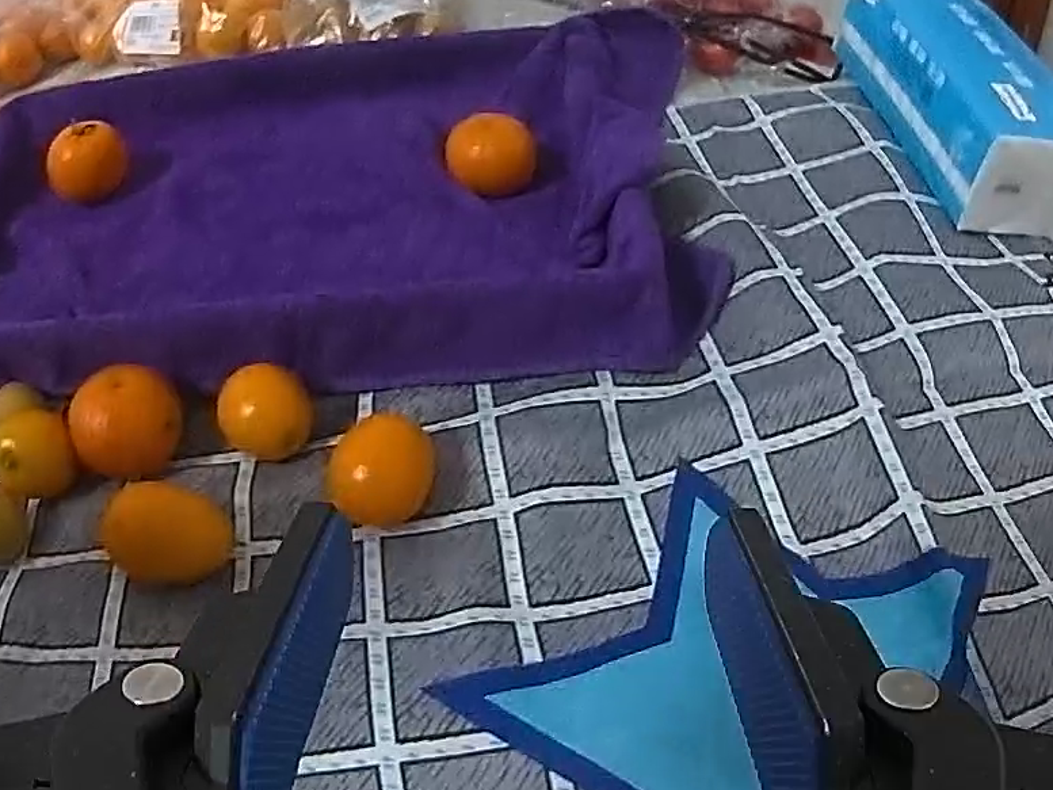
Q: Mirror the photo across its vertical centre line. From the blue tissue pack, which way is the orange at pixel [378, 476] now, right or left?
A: Right
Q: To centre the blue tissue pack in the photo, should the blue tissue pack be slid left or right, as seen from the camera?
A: Left
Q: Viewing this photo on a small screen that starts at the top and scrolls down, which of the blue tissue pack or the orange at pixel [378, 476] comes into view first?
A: The blue tissue pack
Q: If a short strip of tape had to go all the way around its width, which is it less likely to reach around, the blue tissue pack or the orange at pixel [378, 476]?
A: The blue tissue pack
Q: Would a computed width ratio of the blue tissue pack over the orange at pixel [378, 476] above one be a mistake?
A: No
